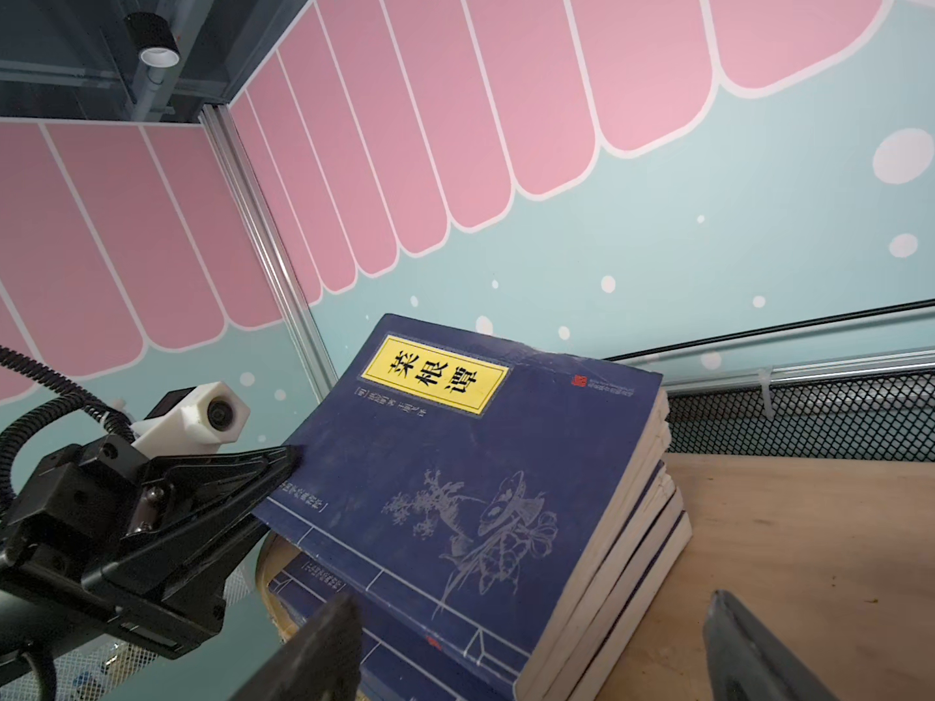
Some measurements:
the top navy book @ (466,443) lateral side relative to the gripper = Left
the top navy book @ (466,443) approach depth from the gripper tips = 0.102 m
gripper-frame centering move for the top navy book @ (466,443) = Left 0.027 m, down 0.027 m
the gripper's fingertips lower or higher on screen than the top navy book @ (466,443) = Lower
